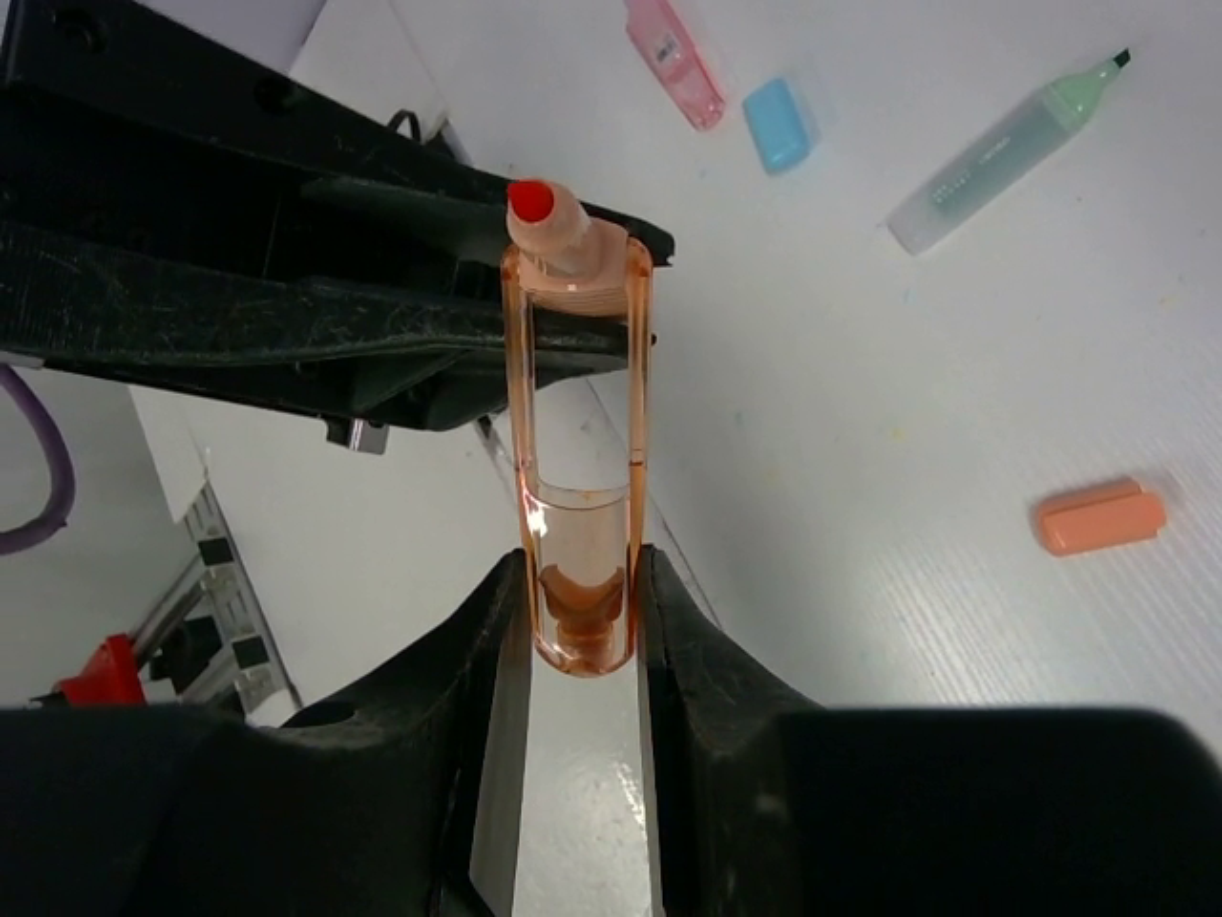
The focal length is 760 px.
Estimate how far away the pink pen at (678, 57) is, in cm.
40.5
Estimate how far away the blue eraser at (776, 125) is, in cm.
38.0
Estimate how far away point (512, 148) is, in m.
0.496
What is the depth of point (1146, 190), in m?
0.290
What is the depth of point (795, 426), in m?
0.391
